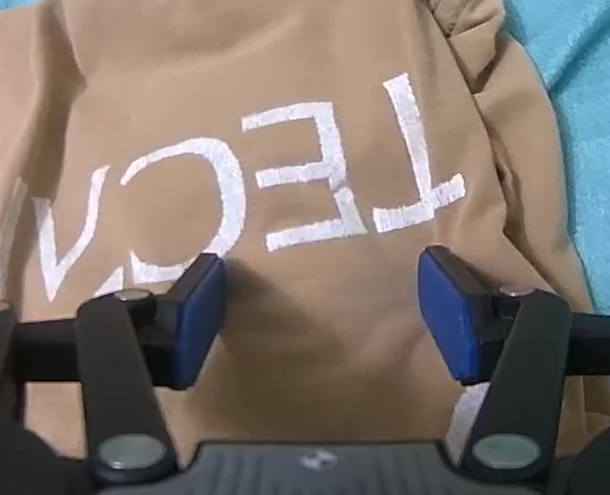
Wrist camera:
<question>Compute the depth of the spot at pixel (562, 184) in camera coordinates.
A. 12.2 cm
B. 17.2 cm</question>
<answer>B. 17.2 cm</answer>
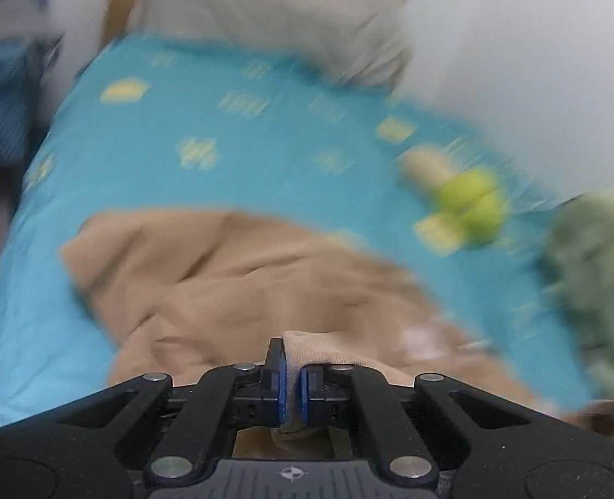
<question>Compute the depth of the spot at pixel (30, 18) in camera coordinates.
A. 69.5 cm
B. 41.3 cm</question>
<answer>A. 69.5 cm</answer>
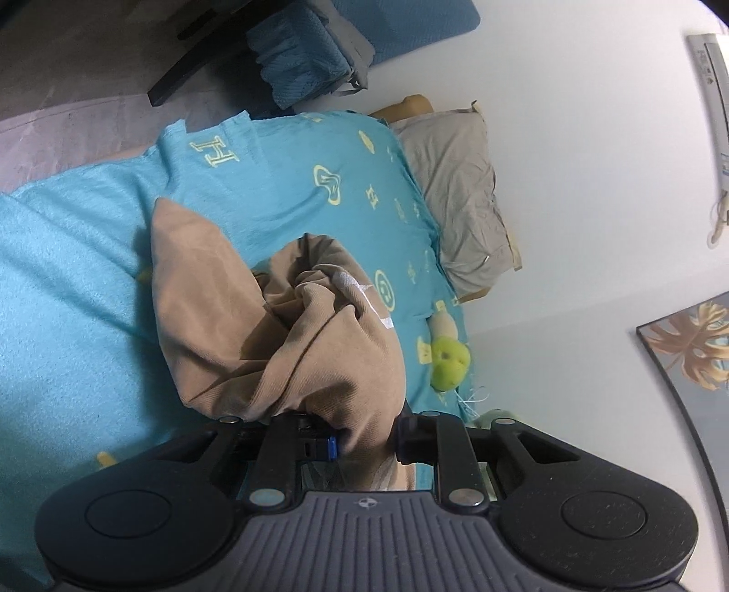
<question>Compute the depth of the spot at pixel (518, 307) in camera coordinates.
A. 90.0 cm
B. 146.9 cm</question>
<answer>B. 146.9 cm</answer>
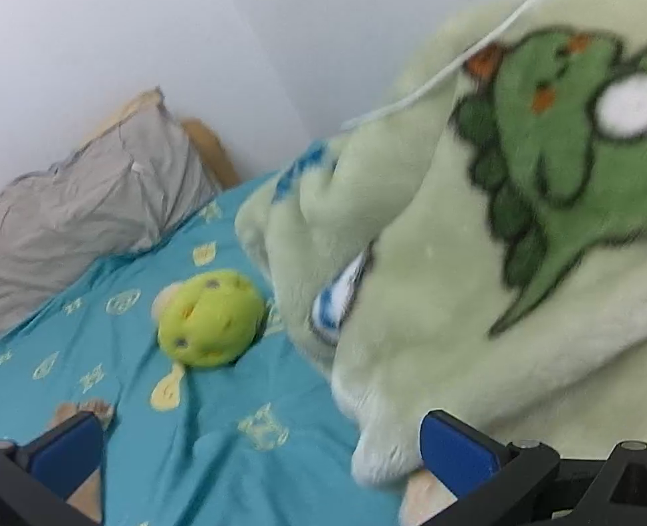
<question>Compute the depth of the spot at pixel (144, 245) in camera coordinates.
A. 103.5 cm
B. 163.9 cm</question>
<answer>A. 103.5 cm</answer>
